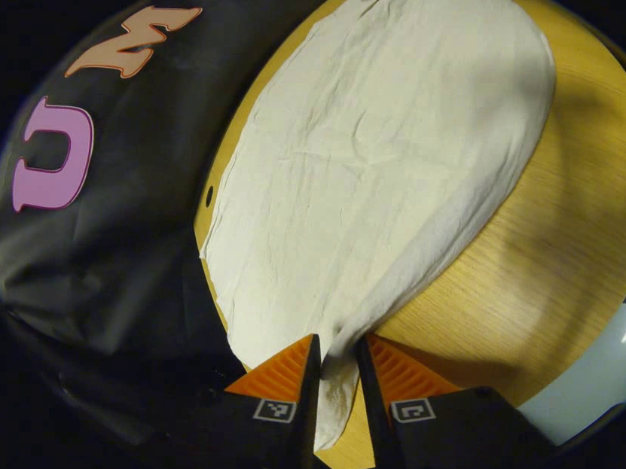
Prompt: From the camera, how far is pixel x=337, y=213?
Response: Depth: 6.2 in.

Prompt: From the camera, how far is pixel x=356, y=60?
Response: Depth: 6.3 in.

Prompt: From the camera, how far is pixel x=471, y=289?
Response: Depth: 3.5 in.

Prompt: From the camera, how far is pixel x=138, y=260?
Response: Depth: 20.9 in.

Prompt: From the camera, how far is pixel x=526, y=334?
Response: Depth: 2.5 in.

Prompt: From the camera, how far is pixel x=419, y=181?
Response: Depth: 4.4 in.

